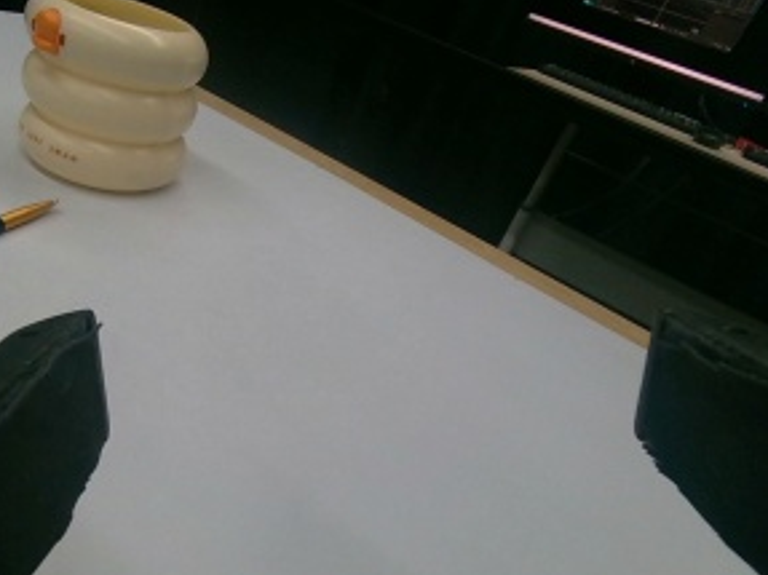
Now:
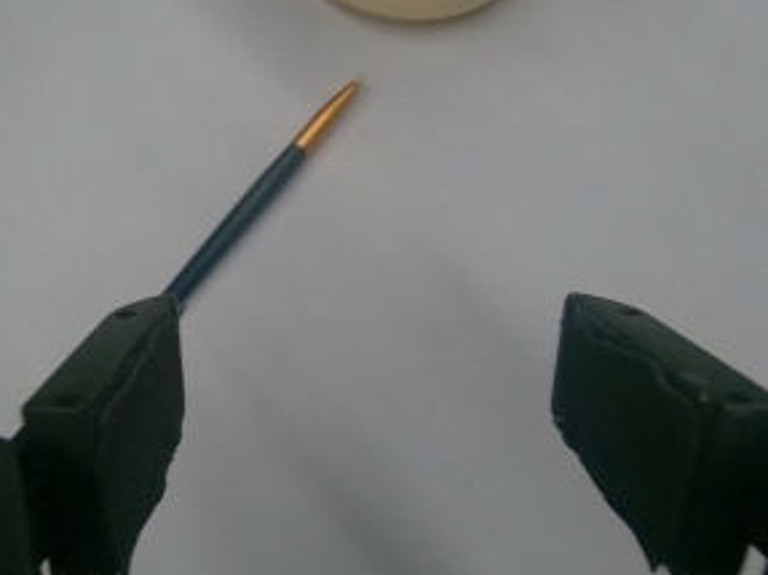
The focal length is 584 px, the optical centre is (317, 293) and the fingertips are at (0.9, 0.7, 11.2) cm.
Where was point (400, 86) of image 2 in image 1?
[84, 213]
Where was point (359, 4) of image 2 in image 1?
[62, 171]
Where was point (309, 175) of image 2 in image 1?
[2, 241]
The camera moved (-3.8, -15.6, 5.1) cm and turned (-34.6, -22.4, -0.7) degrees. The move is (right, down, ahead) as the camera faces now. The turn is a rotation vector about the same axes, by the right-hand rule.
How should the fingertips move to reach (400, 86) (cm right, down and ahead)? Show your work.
Match in image 1: (84, 213)
Lens distortion: small
Without the rotation = (84, 213) rotated by (34.6, 22.4, 0.7) degrees = (301, -217)
Parallax in y = -217 - 86 = -303 px
Pixels from centre = -217 - 293 = -510 px
Depth = (focal length * move down - pixels from centre * move ahead) / parallax = (584 * (-15.6) - (-510) * 5.1) / (-303) = (-9110.4 - (-2601)) / (-303) = -6509.4 / (-303) = 21.5 cm
Right of the camera = (x - centre x) * depth / focal length = (400 - 317) * 21.5 / 584 = 3.1 cm
Down from the camera = (y - centre y) * depth / focal length = (86 - 293) * 21.5 / 584 = -7.6 cm
Offset = (right, down, depth) - fingertips = (3.1, -7.6, 21.5) - (0.9, 0.7, 11.2) = (2.2, -8.3, 10.3) cm
Between the fingers? no
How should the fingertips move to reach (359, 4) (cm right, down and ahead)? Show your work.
Match in image 1: (62, 171)
Lens distortion: small
Without the rotation = (62, 171) rotated by (34.6, 22.4, 0.7) degrees = (270, -281)
Parallax in y = -281 - 4 = -285 px
Pixels from centre = -281 - 293 = -574 px
Depth = (focal length * move down - pixels from centre * move ahead) / parallax = (584 * (-15.6) - (-574) * 5.1) / (-285) = (-9110.4 - (-2927.4)) / (-285) = -6183 / (-285) = 21.7 cm
Right of the camera ~ 1.6 cm
Down from the camera ~ -10.9 cm
Offset = (right, down, depth) - fingertips = (1.6, -10.9, 21.7) - (0.9, 0.7, 11.2) = (0.7, -11.6, 10.5) cm
Between the fingers? no
